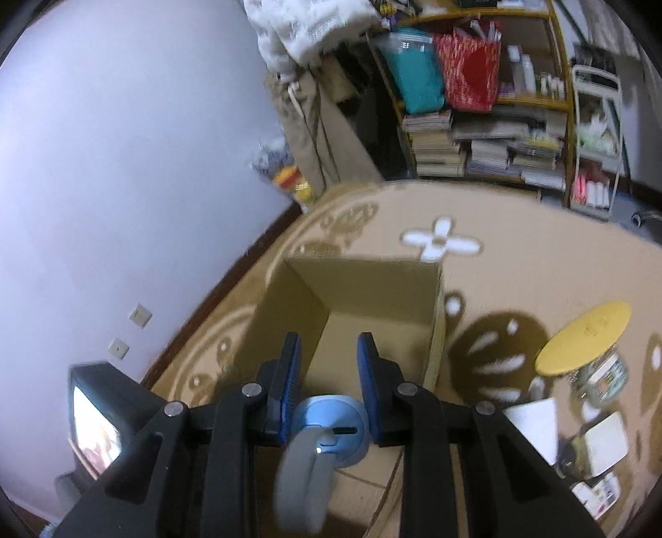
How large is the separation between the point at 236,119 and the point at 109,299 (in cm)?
96.4

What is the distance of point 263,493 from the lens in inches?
7.17

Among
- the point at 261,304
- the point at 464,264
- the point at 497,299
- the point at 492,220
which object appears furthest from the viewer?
the point at 492,220

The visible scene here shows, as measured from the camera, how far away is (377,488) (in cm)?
16.6

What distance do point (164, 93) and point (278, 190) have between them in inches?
29.43

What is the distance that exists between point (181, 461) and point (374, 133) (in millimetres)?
1209

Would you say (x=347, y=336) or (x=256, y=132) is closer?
(x=347, y=336)

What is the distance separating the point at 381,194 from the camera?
466 millimetres

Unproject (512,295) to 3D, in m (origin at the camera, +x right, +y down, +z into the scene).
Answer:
(0.196, 0.027, 0.231)

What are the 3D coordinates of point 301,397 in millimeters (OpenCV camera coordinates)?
(-31, 136, 252)

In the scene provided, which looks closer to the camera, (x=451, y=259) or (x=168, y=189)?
(x=451, y=259)

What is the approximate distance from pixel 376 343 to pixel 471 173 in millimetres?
918

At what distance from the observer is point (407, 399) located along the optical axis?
0.230ft

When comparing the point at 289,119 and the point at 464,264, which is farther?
the point at 289,119

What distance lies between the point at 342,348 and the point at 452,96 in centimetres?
80.6

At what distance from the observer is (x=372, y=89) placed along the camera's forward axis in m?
0.904

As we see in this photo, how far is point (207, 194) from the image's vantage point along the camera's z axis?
1.012m

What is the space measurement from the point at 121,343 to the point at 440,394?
125.4 centimetres

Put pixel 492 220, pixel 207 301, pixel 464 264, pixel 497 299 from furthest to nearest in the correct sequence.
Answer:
pixel 207 301 → pixel 492 220 → pixel 464 264 → pixel 497 299

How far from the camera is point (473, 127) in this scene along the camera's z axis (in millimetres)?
755

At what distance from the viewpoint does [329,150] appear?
3.308ft

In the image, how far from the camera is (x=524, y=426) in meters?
0.134

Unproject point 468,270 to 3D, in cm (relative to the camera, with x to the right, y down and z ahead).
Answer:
(16.1, 0.1, 27.4)
